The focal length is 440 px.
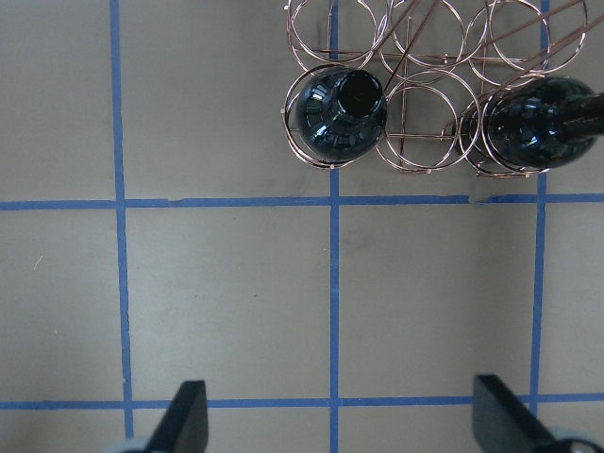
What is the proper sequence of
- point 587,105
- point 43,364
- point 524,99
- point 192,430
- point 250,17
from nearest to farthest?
point 192,430, point 587,105, point 524,99, point 250,17, point 43,364

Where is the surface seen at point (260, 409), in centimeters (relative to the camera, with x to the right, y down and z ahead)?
(-5.6, 22.1, 51.9)

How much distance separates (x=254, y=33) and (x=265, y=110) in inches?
3.35

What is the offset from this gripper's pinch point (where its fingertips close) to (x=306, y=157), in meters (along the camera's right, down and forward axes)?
(-0.012, -0.127, 0.277)

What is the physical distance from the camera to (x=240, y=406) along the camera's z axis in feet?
1.702

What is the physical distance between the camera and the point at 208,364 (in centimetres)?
51.4

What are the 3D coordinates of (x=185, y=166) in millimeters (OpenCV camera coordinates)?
(-139, -65, 495)

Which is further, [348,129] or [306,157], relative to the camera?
[306,157]

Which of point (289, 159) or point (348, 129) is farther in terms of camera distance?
point (289, 159)

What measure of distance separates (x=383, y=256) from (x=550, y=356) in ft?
0.768

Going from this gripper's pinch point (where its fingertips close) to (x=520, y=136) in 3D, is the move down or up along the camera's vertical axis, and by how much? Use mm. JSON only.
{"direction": "up", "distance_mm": 128}

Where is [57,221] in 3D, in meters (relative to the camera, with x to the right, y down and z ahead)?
(-0.287, -0.003, 0.498)

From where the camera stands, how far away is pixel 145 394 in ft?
1.693

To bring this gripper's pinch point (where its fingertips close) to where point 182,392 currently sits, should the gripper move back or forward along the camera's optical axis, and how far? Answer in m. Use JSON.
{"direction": "back", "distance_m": 0.025}

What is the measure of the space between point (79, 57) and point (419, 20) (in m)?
0.380

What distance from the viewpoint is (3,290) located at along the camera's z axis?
505 millimetres

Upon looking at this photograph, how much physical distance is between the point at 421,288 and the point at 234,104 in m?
0.301

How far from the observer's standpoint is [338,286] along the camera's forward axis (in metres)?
0.508

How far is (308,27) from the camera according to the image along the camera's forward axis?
0.483 metres

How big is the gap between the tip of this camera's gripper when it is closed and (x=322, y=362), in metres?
0.371

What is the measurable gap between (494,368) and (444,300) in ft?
0.338

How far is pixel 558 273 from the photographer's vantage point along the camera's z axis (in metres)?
0.509

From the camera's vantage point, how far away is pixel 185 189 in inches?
19.56

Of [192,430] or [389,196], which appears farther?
[389,196]

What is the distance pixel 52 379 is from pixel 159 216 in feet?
0.769

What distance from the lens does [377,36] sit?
0.480m

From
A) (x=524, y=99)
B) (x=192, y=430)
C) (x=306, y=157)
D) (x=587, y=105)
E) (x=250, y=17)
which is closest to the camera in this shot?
(x=192, y=430)
